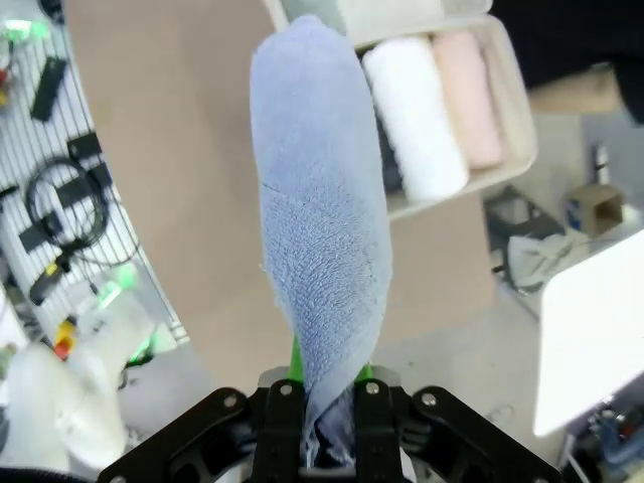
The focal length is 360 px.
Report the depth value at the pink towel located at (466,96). around 47.6 cm
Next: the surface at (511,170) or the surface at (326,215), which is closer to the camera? the surface at (326,215)
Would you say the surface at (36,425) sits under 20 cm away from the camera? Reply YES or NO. NO
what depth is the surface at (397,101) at around 42.4 cm
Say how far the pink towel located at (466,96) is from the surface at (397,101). around 13.4 cm
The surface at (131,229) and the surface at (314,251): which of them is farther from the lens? the surface at (131,229)
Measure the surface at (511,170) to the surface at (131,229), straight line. around 74.6 cm
